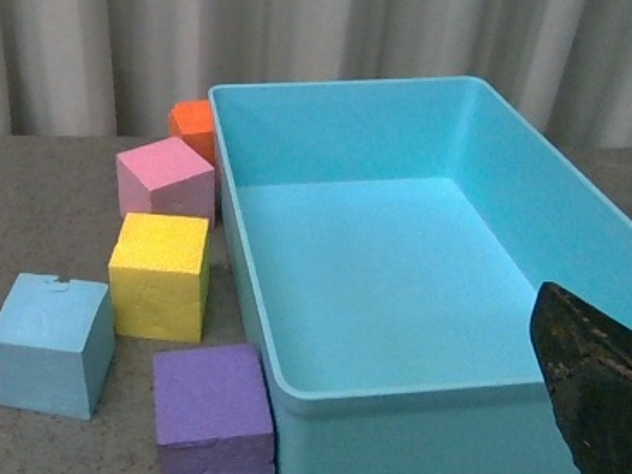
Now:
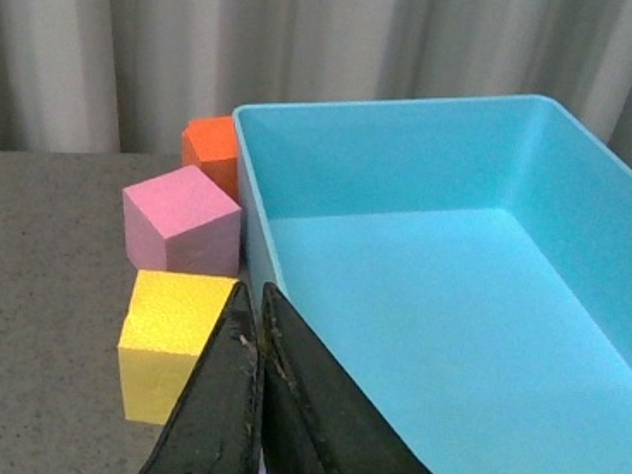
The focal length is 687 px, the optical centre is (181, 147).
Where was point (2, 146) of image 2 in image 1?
[14, 131]
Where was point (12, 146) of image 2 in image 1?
[23, 131]
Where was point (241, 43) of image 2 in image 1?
[220, 38]
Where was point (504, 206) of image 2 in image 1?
[447, 175]
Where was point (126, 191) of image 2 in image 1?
[118, 156]
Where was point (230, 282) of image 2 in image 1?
[203, 222]
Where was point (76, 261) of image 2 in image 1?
[77, 219]
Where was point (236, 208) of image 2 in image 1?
[210, 168]
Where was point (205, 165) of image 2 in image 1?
[186, 137]
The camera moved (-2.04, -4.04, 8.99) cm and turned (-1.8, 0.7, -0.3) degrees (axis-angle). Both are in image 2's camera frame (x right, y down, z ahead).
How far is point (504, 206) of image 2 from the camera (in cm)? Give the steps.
Same point in image 1: (447, 175)
Lens distortion: small
With the camera's turn undone = (447, 175) rotated by (1.8, -0.7, 0.3) degrees = (437, 155)
Disparity in x = 437 - 504 = -67 px
Pixels from centre = 437 - 181 = 256 px
Depth = (focal length * move right - pixels from centre * move ahead) / disparity = (687 * (-2.04) - 256 * 8.99) / (-67) = (-1401.48 - 2301.44) / (-67) = -3702.92 / (-67) = 55.3 cm
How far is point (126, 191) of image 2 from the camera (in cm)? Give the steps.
Same point in image 1: (118, 156)
Lens distortion: small
With the camera's turn undone = (118, 156) rotated by (1.8, -0.7, 0.3) degrees = (110, 134)
Disparity in y = 134 - 191 = -57 px
Pixels from centre = 134 - 147 = -13 px
Depth = (focal length * move down - pixels from centre * move ahead) / disparity = (687 * (-4.04) - (-13) * 8.99) / (-57) = (-2775.48 - (-116.87)) / (-57) = -2658.61 / (-57) = 46.6 cm
